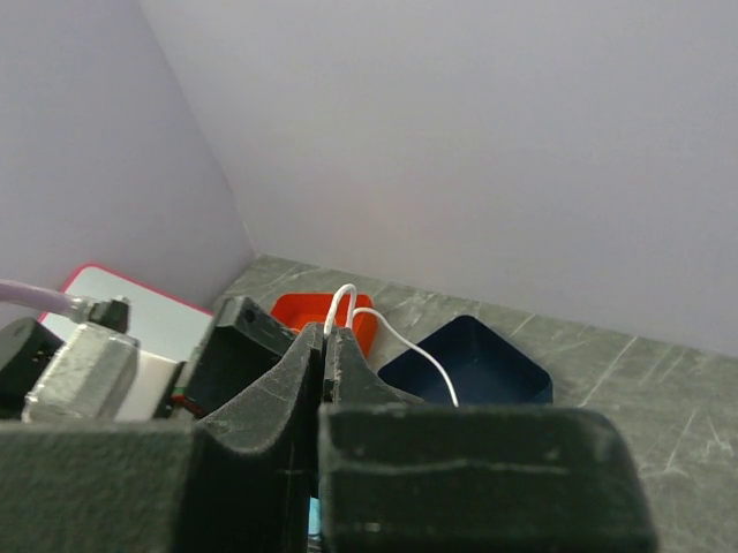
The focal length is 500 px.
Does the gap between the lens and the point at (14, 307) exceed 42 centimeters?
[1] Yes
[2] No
[1]
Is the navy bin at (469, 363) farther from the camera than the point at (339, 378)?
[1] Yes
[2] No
[1]
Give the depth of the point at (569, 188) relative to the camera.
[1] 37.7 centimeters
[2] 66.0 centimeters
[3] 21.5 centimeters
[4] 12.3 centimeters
[2]
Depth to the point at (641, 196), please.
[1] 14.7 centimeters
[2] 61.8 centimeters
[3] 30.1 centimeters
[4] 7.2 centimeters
[2]
